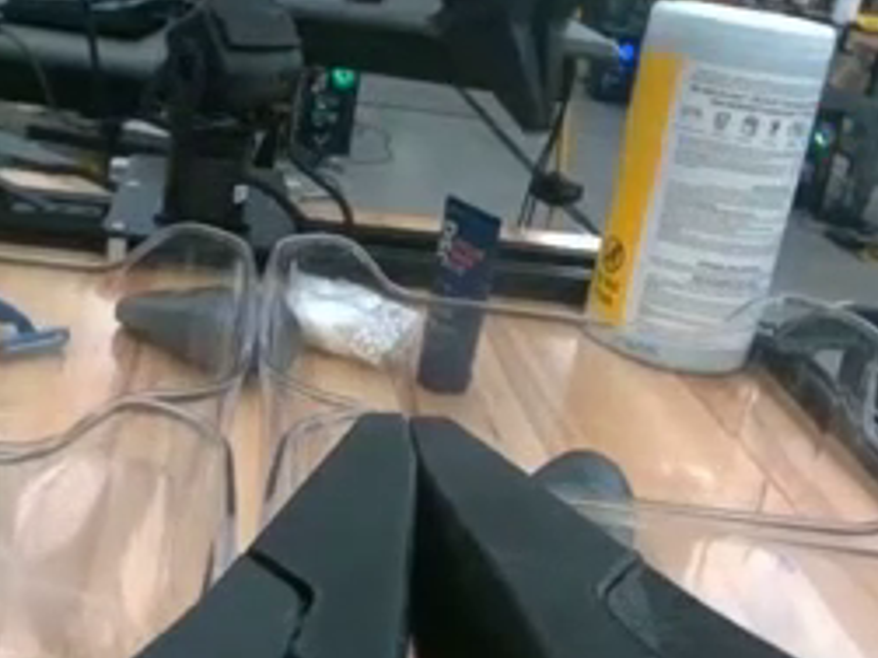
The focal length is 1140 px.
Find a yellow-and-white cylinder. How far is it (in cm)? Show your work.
Location: (732, 68)
Opposite edges: (659, 361), (747, 8)
Span in pixels = √((747 − 659)² + (361 − 8)²) = 364 px
True span ≈ 21.3 cm
Distance from the camera = focal length × true span ÷ span in pixels = 1140 × 21.3 ÷ 364 = 66.7 cm
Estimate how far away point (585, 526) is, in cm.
8.0
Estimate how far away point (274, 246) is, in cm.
77.0
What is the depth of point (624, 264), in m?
0.70
